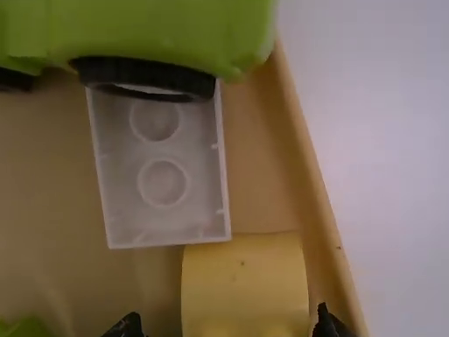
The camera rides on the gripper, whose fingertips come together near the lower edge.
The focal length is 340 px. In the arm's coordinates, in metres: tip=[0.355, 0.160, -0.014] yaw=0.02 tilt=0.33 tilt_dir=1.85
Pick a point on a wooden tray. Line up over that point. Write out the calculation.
Wooden tray: pixel (319, 206)
Where the gripper would land: (226, 333)
Error right in the picture ≈ 0.026 m
Error up in the picture ≈ 0.034 m
Picture right, in the arm's axes = (cos(yaw), sin(yaw)) = (cos(0.02), sin(0.02)) = (1.000, 0.020)
Picture up, in the arm's axes = (-sin(yaw), cos(yaw)) = (-0.020, 1.000)
Move = error right × picture right + error up × picture up = 0.026 × (1.000, 0.020) + 0.034 × (-0.020, 1.000) = (0.025, 0.035) m
Goal = tip + move = (0.355, 0.160) + (0.025, 0.035) = (0.380, 0.195) m
Distance to move = √(0.025² + 0.035²) = 0.043 m
Lined up already (within 0.02 m)? 0.043 ≥ 0.02, so no
